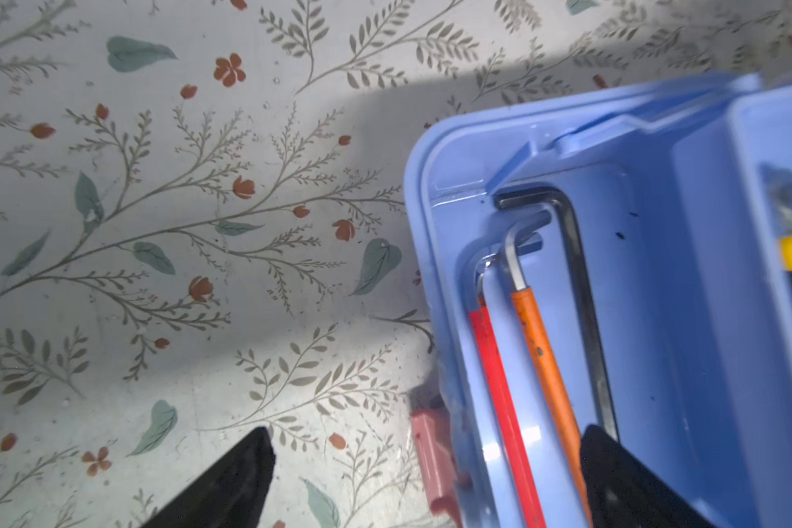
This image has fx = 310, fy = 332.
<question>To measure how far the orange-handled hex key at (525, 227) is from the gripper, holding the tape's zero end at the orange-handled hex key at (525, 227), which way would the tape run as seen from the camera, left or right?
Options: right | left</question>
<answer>left</answer>
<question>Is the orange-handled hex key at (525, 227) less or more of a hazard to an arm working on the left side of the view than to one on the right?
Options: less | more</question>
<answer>less</answer>
